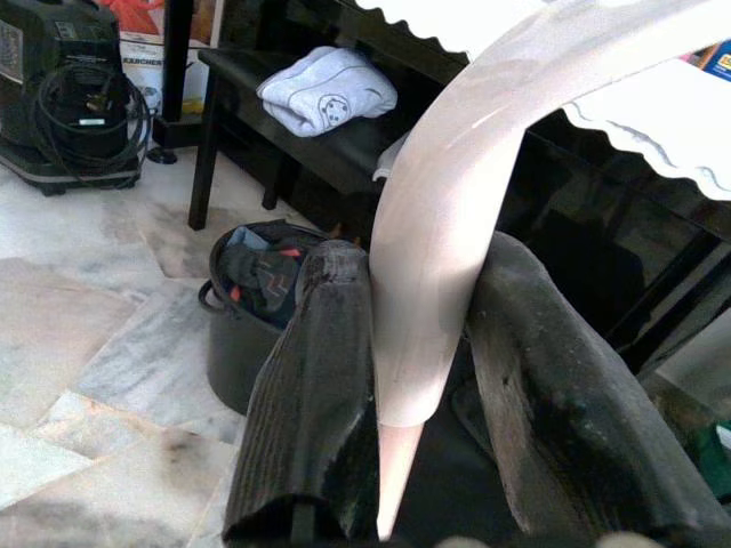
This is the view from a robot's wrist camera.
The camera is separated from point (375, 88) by 83.7 cm.
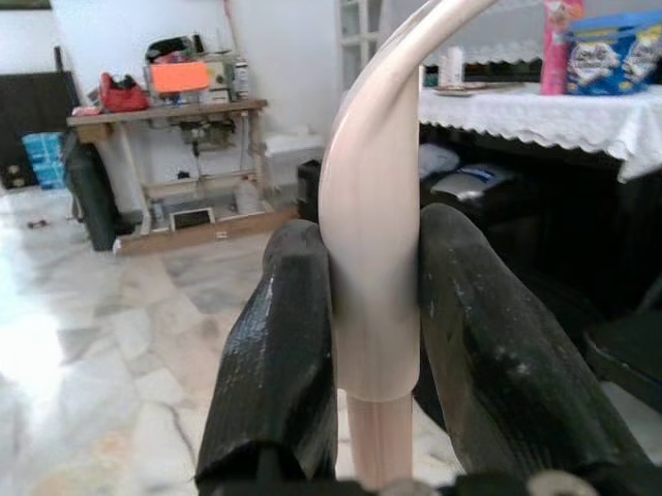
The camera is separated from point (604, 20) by 92.2 cm.
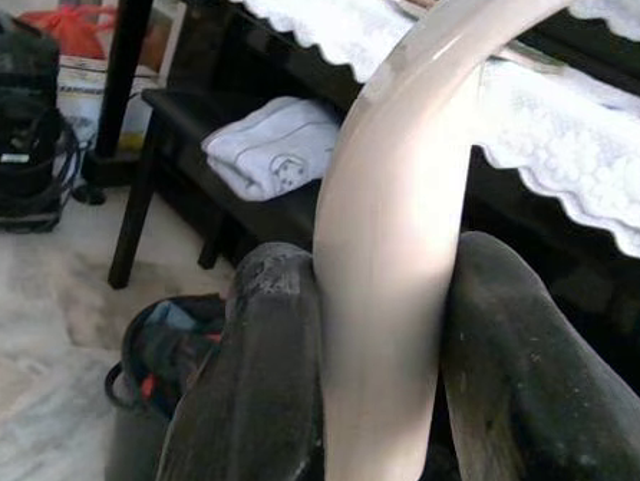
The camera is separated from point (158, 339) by 75.9 cm.
